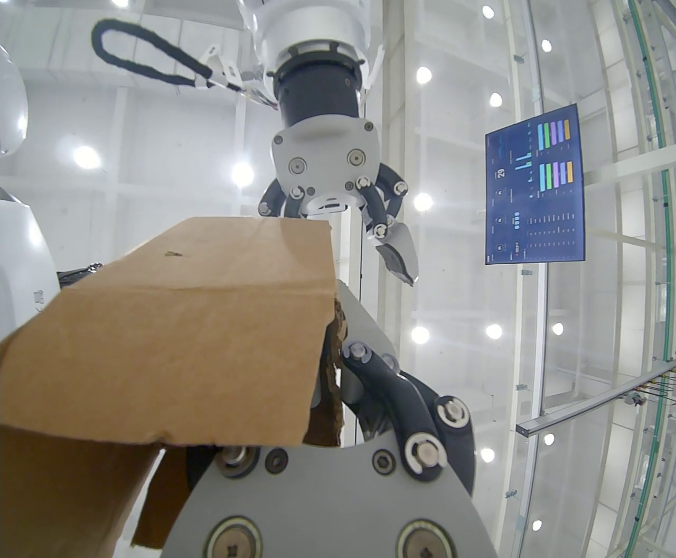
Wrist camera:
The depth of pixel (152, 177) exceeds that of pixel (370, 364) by 5.0 metres.
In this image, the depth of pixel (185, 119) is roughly 5.0 metres.
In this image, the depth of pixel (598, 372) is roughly 3.6 metres.
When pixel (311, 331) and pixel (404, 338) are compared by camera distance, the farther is pixel (404, 338).
